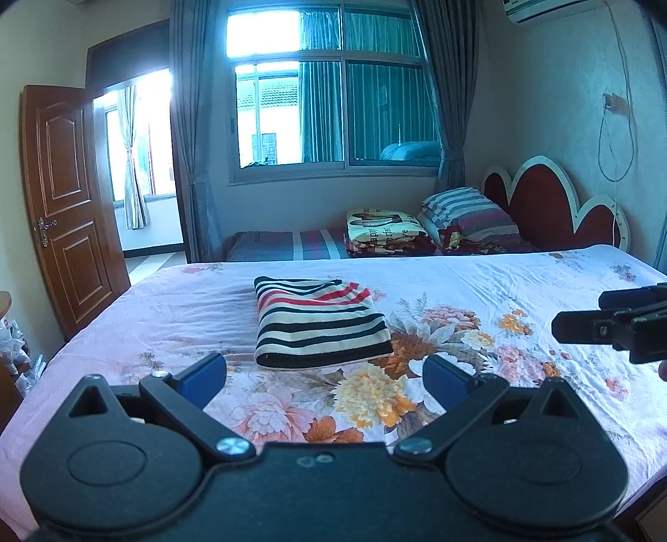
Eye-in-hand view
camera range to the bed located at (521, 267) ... 0.9 m
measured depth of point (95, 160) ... 1.9 m
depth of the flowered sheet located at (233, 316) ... 0.6 m
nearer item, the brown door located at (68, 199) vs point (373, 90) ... the brown door located at (68, 199)
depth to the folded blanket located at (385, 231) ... 1.7 m
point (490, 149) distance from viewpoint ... 2.1 m
